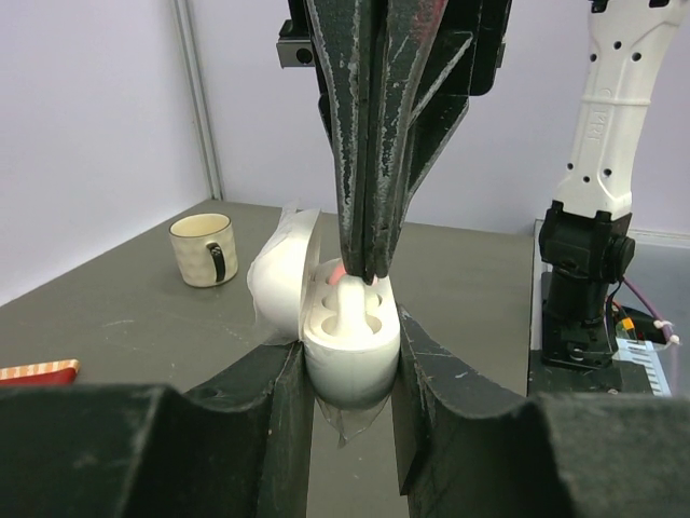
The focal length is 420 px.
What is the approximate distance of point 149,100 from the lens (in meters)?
0.825

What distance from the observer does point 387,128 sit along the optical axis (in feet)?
0.311

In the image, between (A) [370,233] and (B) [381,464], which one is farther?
(B) [381,464]

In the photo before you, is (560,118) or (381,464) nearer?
(381,464)

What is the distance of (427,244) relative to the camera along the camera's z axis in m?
0.732

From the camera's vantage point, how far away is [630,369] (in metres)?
0.437

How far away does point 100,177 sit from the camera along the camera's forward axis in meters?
0.750

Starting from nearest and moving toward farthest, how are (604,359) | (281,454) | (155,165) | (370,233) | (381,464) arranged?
(281,454) → (370,233) → (381,464) → (604,359) → (155,165)

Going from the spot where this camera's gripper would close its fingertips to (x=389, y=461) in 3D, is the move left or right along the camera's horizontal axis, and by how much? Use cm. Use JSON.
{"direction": "right", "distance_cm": 3.3}

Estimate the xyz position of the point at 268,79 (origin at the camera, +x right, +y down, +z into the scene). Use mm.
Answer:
(-168, -370, 861)

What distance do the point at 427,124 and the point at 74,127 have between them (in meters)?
0.760

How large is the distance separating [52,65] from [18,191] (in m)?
0.204

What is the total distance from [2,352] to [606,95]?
72.0 cm

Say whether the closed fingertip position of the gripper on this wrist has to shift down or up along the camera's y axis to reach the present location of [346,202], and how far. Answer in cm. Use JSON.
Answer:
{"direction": "up", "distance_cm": 3.2}

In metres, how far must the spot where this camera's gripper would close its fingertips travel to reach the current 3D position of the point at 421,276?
0.494

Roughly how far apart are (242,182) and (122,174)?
0.900 ft

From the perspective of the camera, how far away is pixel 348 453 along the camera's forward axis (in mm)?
368

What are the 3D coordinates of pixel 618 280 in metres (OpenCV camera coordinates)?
(0.286, 0.022, 0.446)

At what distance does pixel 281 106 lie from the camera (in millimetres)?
876

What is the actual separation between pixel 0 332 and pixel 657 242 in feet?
3.236

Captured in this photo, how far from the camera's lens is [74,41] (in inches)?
26.57

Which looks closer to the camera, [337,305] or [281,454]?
[281,454]

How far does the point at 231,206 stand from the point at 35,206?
364 millimetres

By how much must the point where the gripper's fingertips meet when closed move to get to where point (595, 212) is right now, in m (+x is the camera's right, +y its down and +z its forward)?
(0.245, -0.067, 0.270)

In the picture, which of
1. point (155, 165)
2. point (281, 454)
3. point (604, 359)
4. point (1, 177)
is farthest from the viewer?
point (155, 165)

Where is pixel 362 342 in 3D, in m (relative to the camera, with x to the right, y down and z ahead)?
(0.003, 0.019, 0.097)

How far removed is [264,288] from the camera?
0.331 ft
